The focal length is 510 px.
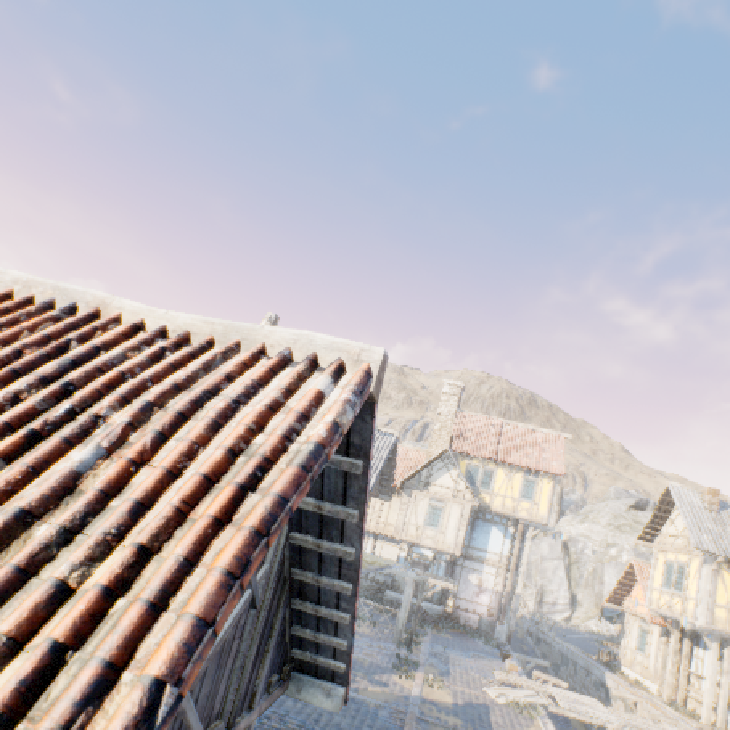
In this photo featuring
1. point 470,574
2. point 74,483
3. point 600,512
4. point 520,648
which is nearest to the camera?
point 74,483

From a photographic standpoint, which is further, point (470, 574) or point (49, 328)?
point (470, 574)

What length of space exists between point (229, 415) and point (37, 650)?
4.67 ft

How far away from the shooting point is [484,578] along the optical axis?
1147 inches

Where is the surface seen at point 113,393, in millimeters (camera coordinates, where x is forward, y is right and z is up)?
(2948, -1419, -176)

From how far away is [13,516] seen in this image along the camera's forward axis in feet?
6.62

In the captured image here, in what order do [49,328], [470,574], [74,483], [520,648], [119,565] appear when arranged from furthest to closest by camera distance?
[520,648]
[470,574]
[49,328]
[74,483]
[119,565]

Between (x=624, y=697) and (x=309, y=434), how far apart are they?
27366 millimetres

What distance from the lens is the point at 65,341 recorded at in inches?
132

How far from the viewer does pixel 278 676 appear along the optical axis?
4876 millimetres

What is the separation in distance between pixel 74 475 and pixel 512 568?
30.6 metres

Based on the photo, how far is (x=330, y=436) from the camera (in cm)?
268

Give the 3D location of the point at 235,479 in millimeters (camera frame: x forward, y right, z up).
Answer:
(2296, -580, -529)

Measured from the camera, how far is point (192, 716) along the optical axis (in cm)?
315

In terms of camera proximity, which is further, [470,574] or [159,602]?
[470,574]

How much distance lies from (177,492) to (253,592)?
1.97 metres

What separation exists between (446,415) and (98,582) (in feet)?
107

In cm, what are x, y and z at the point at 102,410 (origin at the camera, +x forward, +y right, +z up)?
(271, -137, -25)

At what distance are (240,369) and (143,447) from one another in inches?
35.5

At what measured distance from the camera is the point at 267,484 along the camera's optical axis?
2.36m

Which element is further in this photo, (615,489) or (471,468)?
(615,489)

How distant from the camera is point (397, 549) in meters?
31.3

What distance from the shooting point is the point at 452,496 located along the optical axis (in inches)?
1185
